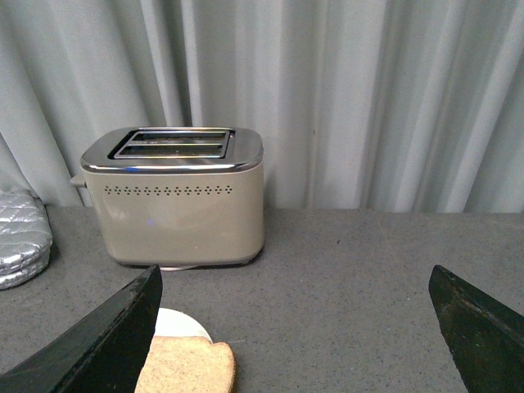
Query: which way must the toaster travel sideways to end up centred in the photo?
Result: right
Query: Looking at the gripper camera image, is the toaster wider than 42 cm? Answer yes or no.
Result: No.
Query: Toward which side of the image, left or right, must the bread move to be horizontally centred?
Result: right
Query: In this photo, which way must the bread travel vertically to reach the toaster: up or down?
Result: up
